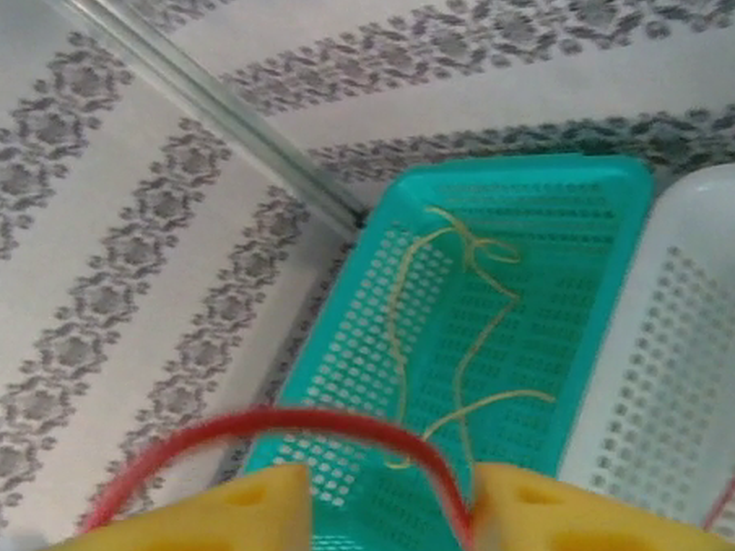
The spot at (x=669, y=309) is how far from the camera, in metres?
0.382 m
Q: distance between the spot at (x=519, y=334) and the spot at (x=569, y=8), in metres?
0.265 m
how far past the spot at (x=540, y=60) is the spot at (x=519, y=334), depth-wise
(in metres)
0.101 m
Distance from camera to the spot at (x=509, y=208): does it exceed 0.8 m?
no
Is it the spot at (x=569, y=8) or the spot at (x=226, y=314) that's farther from the camera?
the spot at (x=226, y=314)
How far is the spot at (x=400, y=254) from me, looking through this camera, in metres?
0.596 m
How far off is the spot at (x=669, y=309) from the spot at (x=400, y=254), in metres?
0.266 m
